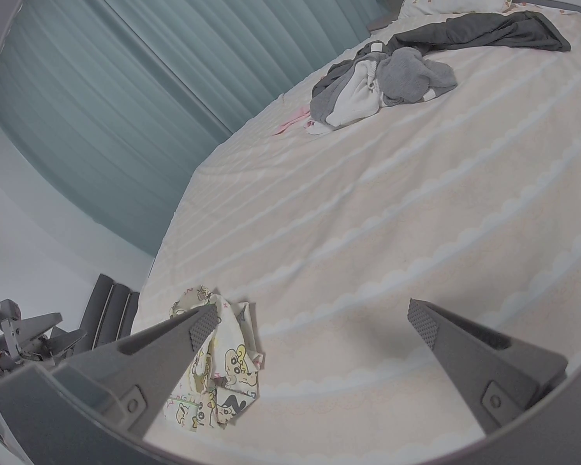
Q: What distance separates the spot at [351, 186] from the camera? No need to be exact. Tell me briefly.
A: The spot at [351, 186] sits about 11in away.
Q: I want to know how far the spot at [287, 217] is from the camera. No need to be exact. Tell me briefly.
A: It's about 14in away.
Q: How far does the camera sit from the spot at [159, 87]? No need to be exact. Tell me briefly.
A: Roughly 41in from the viewpoint.
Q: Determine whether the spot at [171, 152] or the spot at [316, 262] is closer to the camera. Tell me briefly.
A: Looks like the spot at [316, 262].
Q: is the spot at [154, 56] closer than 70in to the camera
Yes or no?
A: Yes
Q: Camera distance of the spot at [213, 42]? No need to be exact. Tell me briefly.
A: Roughly 36in from the viewpoint.
